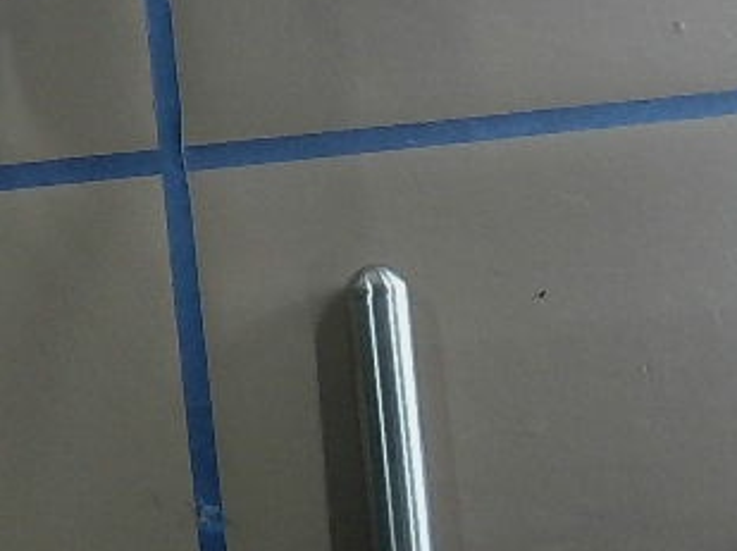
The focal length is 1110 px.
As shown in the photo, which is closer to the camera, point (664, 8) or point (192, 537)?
point (192, 537)

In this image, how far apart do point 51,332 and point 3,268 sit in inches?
1.19

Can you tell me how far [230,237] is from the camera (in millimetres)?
420

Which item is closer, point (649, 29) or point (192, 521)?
point (192, 521)

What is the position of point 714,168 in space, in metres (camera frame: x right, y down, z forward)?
(0.136, -0.043, 0.444)

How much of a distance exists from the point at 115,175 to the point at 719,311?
23.9 centimetres

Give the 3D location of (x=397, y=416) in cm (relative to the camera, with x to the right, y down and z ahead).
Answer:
(1.0, 5.1, 41.0)

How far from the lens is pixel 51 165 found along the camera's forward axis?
1.354ft

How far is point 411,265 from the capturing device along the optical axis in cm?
42.8

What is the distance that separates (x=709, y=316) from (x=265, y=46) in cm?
20.2

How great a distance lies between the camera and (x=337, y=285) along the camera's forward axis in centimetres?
42.4

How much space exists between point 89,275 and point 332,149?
10.4 centimetres

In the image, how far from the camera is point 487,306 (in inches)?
16.98

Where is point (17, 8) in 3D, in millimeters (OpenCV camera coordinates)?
(-134, -102, 413)

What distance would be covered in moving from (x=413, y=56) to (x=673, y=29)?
0.345 feet

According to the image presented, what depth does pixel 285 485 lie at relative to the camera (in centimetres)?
41.9

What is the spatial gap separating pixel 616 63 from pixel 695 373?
12.5cm

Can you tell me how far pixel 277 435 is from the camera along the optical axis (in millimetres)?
419

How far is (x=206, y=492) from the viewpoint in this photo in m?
0.42

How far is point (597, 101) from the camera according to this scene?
0.44m
